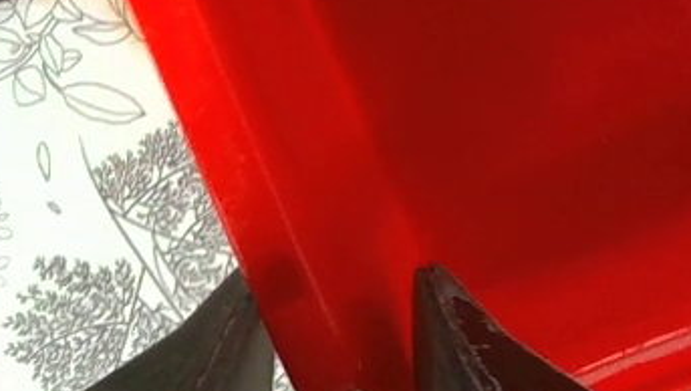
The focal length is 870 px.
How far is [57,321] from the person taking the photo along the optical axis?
21.3 centimetres

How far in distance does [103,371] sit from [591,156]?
12.5cm

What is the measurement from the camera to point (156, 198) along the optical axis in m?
0.204

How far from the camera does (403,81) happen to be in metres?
0.187

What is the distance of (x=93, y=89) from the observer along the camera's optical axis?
20.3 cm

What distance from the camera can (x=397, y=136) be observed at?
0.189 m

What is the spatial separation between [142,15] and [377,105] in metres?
0.076

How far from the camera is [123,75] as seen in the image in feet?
0.661

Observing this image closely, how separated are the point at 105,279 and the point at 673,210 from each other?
0.426 feet

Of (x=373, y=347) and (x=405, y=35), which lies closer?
(x=373, y=347)

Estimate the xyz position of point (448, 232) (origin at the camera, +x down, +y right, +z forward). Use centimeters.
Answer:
(0.8, 2.2, 19.0)

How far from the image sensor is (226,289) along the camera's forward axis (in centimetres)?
12.5

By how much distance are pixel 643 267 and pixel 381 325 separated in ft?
0.204

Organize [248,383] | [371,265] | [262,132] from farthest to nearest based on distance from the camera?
[371,265] → [262,132] → [248,383]

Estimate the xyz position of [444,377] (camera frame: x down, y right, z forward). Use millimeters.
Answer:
(20, 11, 98)

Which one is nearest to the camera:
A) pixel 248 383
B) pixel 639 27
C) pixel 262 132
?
pixel 248 383

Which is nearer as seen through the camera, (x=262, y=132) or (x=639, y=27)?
(x=262, y=132)

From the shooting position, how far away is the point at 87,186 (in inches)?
8.14

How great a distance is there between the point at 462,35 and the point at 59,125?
97 millimetres

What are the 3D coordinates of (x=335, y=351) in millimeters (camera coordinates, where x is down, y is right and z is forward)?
(23, -1, 128)

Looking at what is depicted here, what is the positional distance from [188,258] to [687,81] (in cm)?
11.7

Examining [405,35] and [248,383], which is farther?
[405,35]

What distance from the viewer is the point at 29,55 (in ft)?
0.671
